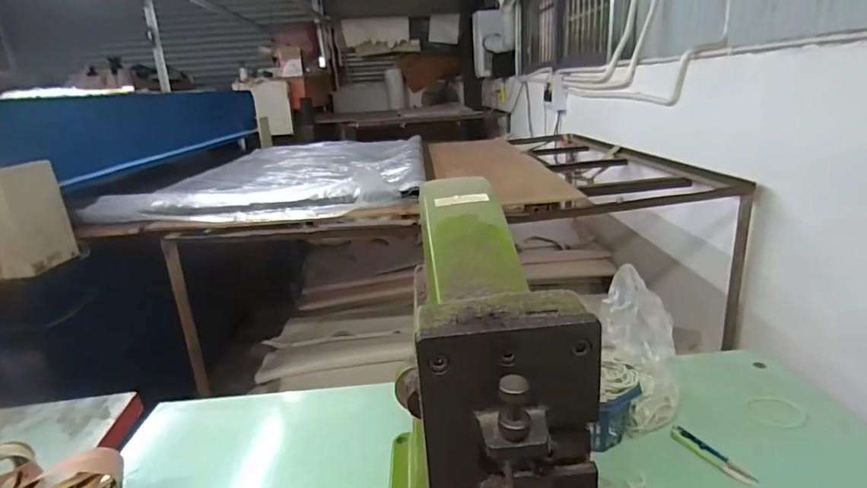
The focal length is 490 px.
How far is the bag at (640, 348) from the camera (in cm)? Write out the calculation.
Endpoints: (631, 264), (633, 436)
True span ~ 26.1 cm
Span in pixels = sqrt((633 - 631)**2 + (436 - 264)**2) = 172 px
Distance = focal length * true span / span in pixels = 490 * 26.1 / 172 = 74.4 cm
